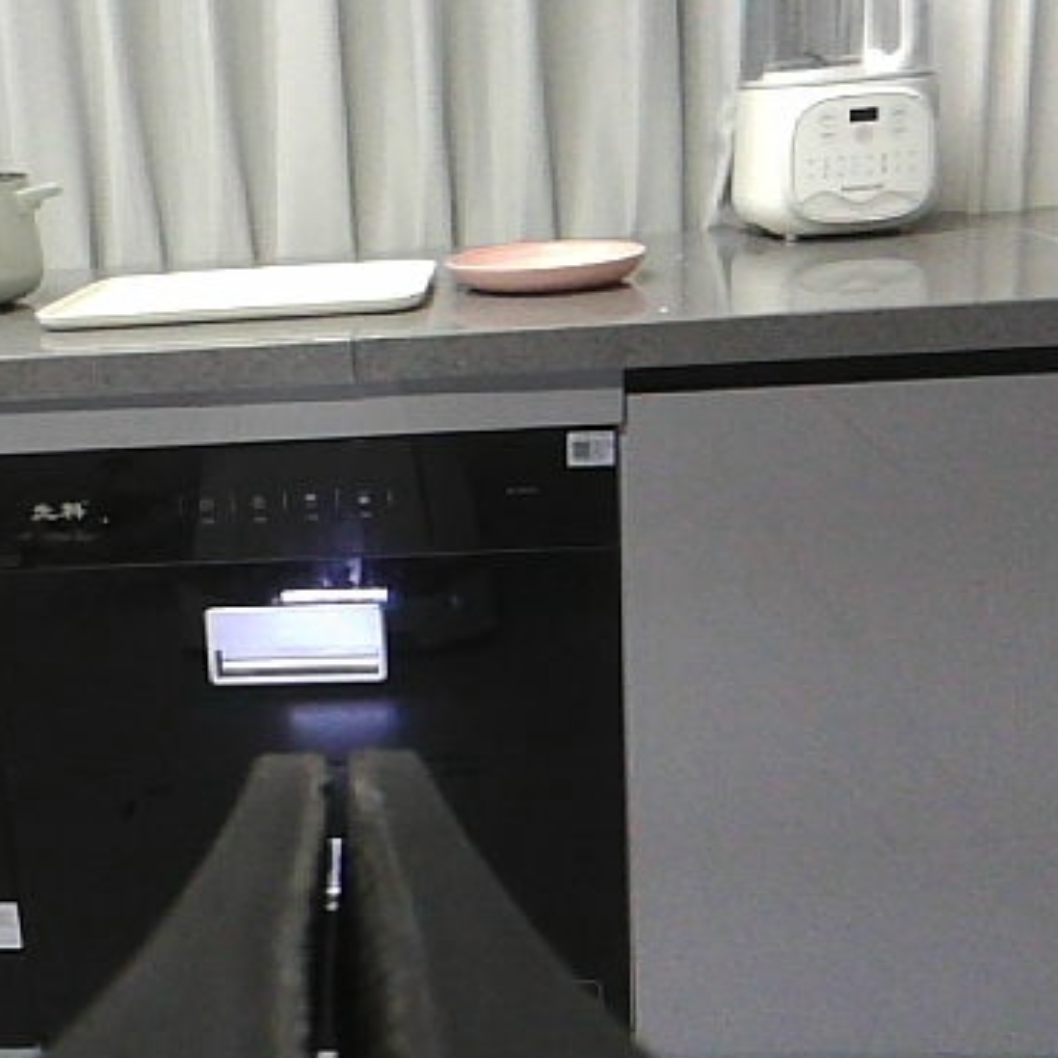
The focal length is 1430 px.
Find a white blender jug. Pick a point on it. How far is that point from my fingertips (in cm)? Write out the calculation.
Where the fingertips would meet: pixel (338, 859), depth ~ 12.0 cm
White blender jug: pixel (839, 91), depth ~ 152.4 cm
Ahead = object depth - fingertip depth = 152.4 - 12.0 = 140.4 cm
Right of the fingertips ~ 53.2 cm
Down from the fingertips ~ -46.8 cm
Distance = sqrt(ahead**2 + right**2 + down**2) = sqrt(140.4**2 + 53.2**2 + (-46.8)**2) = 157.3 cm
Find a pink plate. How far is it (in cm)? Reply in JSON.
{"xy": [510, 278], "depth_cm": 135.3}
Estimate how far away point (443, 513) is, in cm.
126.5
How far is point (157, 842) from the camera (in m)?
1.36
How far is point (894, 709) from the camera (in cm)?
127.6
